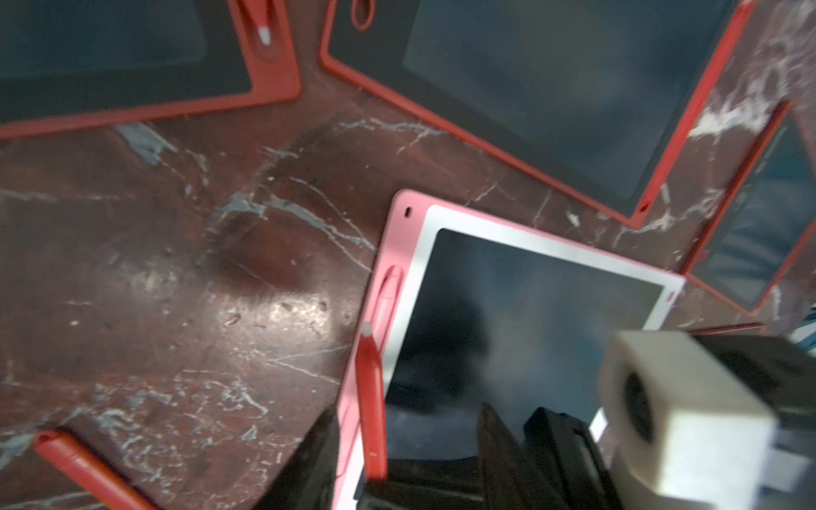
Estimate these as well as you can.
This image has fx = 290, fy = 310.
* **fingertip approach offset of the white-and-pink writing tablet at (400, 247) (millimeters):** 55
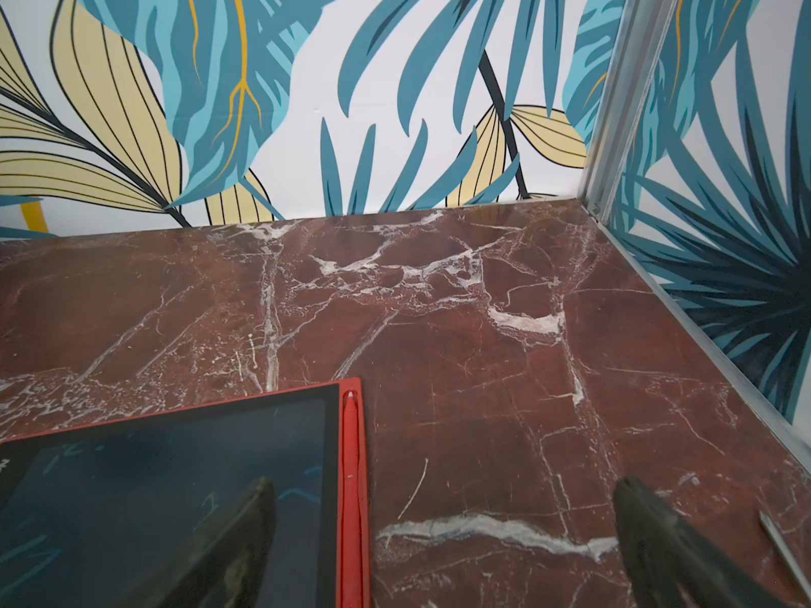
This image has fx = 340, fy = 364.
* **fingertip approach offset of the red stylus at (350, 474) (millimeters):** 74
